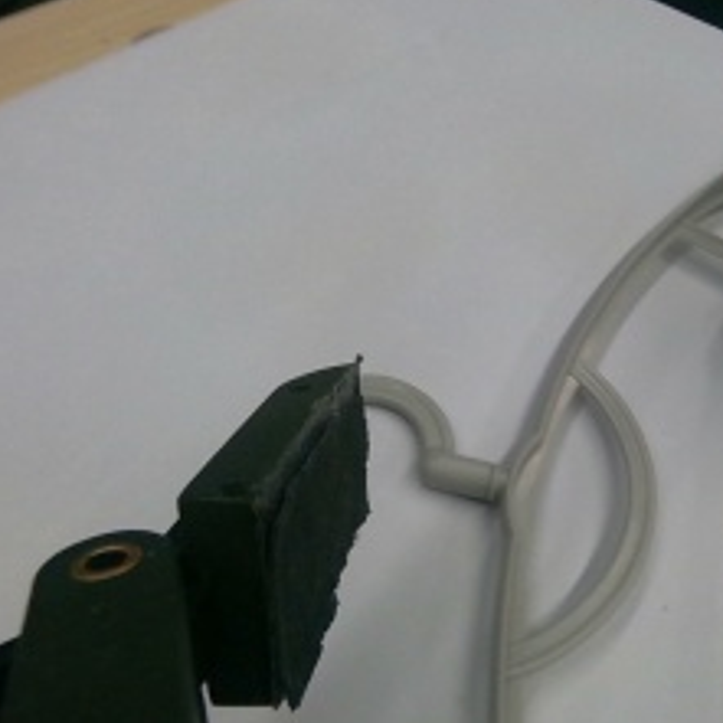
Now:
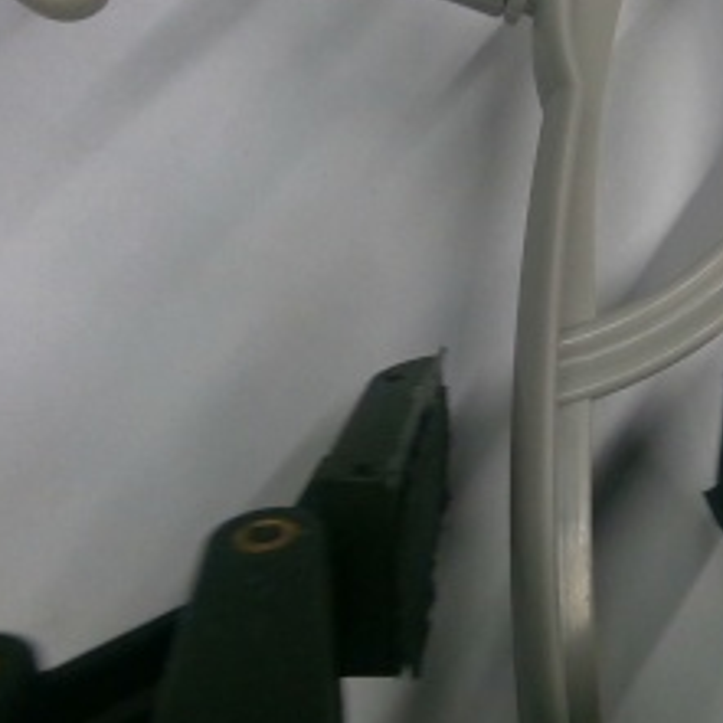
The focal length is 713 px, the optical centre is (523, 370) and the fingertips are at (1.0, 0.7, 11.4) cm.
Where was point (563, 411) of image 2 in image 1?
[510, 685]
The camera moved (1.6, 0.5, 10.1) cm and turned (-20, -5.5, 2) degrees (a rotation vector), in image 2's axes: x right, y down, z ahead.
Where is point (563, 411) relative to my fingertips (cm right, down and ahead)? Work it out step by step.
Match in image 1: (510, 685)
Lens distortion: too large to triangulate
Depth by eye ≈ 9.1 cm
Right of the camera = (x - centre x) × depth / focal length = (563 - 523) × 9.1 / 713 = 0.5 cm
Down from the camera = (y - centre y) × depth / focal length = (411 - 370) × 9.1 / 713 = 0.5 cm
Offset = (right, down, depth) - fingertips = (0.5, 0.5, 9.1) - (1.0, 0.7, 11.4) = (-0.5, -0.2, -2.3) cm
Between the fingers? yes
